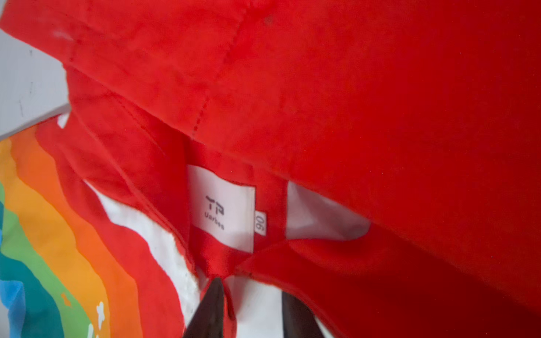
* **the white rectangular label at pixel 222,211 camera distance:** 11.6 centimeters
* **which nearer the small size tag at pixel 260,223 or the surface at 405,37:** The surface at 405,37
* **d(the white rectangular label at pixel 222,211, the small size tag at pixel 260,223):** 2.0 centimeters
